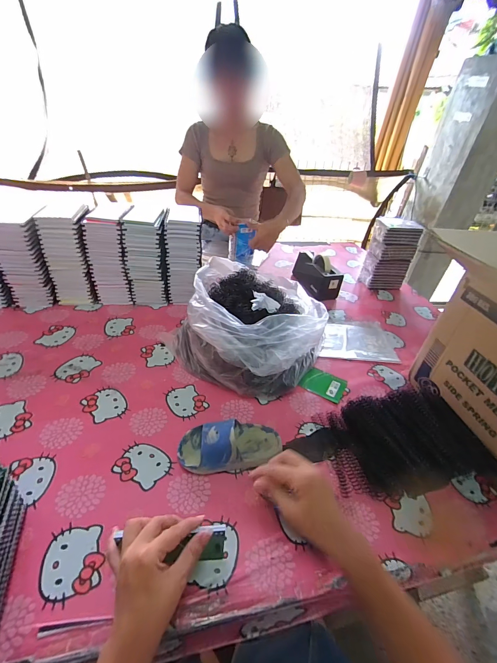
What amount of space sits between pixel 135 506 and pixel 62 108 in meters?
1.822

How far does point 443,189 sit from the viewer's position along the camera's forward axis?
5.929 ft

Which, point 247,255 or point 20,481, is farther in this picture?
point 247,255

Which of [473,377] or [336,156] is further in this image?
[336,156]

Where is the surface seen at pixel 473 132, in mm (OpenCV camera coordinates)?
(1206, -1068, 1612)

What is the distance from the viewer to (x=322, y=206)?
199.8cm

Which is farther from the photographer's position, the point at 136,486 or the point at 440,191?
the point at 440,191

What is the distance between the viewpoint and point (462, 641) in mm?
1040

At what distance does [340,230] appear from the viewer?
82.37 inches

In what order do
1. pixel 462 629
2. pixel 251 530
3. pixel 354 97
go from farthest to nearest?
pixel 354 97
pixel 462 629
pixel 251 530

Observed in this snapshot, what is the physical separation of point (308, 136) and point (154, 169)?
971mm

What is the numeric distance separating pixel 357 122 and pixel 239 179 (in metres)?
0.992

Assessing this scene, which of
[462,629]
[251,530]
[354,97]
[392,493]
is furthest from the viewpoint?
[354,97]

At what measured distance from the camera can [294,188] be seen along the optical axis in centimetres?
119.8

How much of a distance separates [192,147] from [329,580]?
4.637ft

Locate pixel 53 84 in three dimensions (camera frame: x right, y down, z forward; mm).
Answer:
(-898, -1138, 1385)

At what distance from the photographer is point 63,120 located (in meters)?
1.423

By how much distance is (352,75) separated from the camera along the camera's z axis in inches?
68.72

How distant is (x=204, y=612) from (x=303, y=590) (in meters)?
0.127

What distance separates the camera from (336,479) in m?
0.510

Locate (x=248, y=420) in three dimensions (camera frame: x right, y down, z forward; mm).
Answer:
(0, 175, 589)

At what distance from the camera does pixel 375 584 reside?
0.311m

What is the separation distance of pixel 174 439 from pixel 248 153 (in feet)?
3.731
